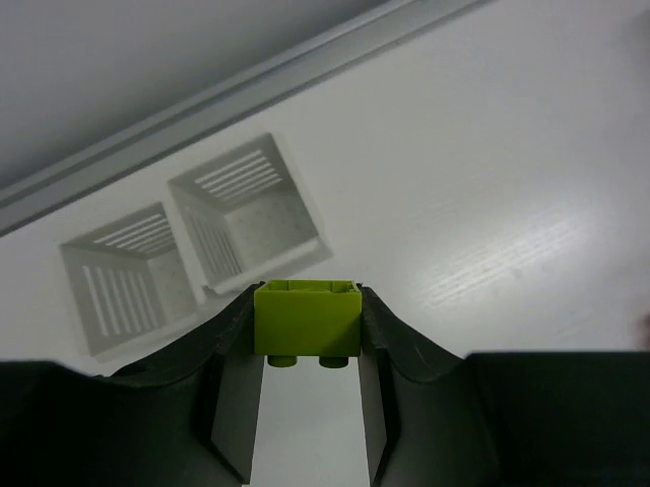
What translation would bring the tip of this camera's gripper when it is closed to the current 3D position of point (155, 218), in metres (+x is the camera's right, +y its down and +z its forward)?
(-0.112, -0.036, 0.123)

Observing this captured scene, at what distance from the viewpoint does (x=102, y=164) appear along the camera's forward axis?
39.0 centimetres

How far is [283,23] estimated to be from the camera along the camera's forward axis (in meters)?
0.361

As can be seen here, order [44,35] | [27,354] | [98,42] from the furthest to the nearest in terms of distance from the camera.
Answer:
1. [27,354]
2. [98,42]
3. [44,35]

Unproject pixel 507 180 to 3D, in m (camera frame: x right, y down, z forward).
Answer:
(0.150, -0.054, 0.334)

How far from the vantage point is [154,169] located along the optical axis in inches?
14.46

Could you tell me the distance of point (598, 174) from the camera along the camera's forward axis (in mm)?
328

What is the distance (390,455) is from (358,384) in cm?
26.4

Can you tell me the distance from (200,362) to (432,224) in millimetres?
284

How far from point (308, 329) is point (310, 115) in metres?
0.278

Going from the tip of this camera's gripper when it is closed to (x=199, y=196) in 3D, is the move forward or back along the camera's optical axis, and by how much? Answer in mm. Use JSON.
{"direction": "forward", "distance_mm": 141}

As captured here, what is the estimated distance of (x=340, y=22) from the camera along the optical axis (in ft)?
1.264

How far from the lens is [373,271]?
33.4 centimetres

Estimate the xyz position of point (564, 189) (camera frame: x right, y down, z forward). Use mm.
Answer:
(196, -46, 328)

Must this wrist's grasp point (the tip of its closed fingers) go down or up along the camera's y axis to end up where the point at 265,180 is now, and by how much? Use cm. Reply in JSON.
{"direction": "up", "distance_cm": 7.0}

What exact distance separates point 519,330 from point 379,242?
0.432 feet

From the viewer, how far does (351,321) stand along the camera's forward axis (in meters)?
0.121

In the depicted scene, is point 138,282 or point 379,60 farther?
point 379,60

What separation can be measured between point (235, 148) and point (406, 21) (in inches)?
9.40

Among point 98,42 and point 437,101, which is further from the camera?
point 437,101

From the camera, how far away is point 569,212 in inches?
12.80

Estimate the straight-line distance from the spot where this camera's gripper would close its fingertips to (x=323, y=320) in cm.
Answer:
2.8

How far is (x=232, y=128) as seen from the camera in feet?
1.202

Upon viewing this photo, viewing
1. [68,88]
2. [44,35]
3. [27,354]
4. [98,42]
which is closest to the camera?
[44,35]

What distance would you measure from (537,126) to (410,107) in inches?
4.30

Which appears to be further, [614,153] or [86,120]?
[86,120]

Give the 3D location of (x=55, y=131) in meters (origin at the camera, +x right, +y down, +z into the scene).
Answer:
(-0.252, -0.104, 0.363)
